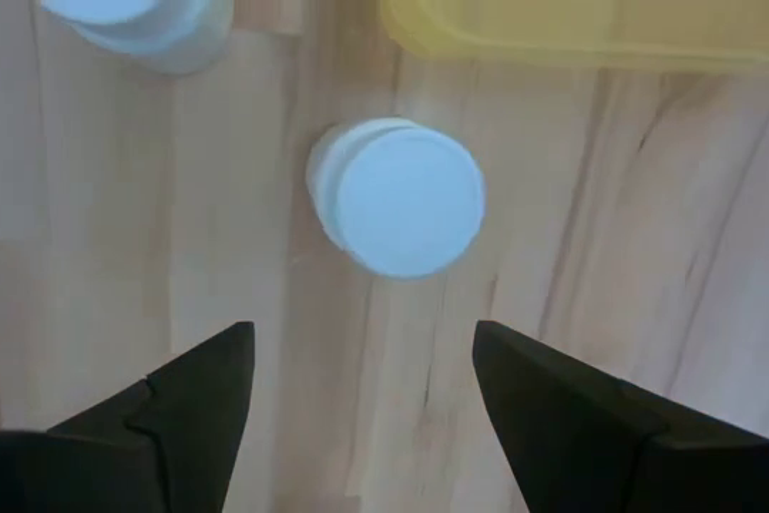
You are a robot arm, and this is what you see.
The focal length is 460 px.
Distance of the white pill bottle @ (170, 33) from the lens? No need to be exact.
107 millimetres
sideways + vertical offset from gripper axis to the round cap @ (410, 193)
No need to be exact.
right by 10 millimetres; up by 33 millimetres
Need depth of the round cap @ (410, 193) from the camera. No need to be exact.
104 millimetres
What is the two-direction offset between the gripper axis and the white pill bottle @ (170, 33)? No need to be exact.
left by 46 millimetres; up by 67 millimetres
